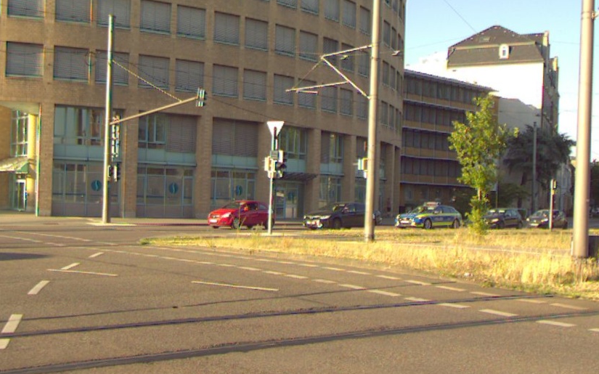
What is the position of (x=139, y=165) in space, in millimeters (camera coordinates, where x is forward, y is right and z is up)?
(47117, -10806, 1393)

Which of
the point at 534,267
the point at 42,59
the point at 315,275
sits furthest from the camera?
the point at 42,59

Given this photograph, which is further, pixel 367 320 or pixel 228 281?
pixel 228 281

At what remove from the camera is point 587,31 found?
16000 millimetres

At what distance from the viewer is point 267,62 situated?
52.5 m

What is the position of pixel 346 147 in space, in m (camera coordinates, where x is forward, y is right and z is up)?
(60.97, 3.71, 3.14)

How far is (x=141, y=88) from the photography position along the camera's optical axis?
150 ft

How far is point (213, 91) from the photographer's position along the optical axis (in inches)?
1940

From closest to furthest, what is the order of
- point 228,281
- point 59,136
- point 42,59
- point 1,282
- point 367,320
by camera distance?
1. point 367,320
2. point 1,282
3. point 228,281
4. point 42,59
5. point 59,136

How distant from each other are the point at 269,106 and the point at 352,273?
40316mm

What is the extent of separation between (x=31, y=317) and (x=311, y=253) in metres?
9.64

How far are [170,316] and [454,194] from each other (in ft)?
238

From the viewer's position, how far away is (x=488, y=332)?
8.35m

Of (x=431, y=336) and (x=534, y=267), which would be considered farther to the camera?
(x=534, y=267)

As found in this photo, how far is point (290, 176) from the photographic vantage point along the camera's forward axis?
55570mm

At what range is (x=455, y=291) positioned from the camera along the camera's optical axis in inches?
470

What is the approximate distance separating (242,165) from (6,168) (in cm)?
1825

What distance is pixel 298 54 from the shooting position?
5505 cm

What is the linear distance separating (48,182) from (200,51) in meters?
13.5

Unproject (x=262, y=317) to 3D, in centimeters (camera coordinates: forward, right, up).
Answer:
(846, -45, -148)

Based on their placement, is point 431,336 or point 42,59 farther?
point 42,59

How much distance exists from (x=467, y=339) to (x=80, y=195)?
39.9 metres

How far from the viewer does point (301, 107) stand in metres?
55.4
